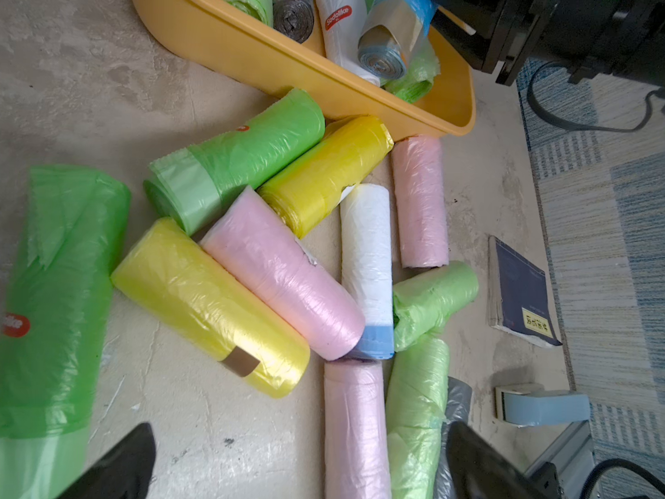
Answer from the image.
- If they were matching objects, which would take up fewer pixels in this wrist-camera shot, the yellow roll near (168, 275) or the bright green roll near (435, 294)?
- the bright green roll
- If the image centre were the origin and the x-axis pointed right, would the bright green roll near (435, 294)'s x value be positive or negative?
- positive
- If the bright green roll near (435, 294) tows the yellow roll near (168, 275) behind it, which way is the pair heading in the image, right or left?
- right
- At a constant speed, which of the yellow roll near (168, 275) or the bright green roll near (435, 294) would the camera reach sooner if heading straight for it?
- the yellow roll
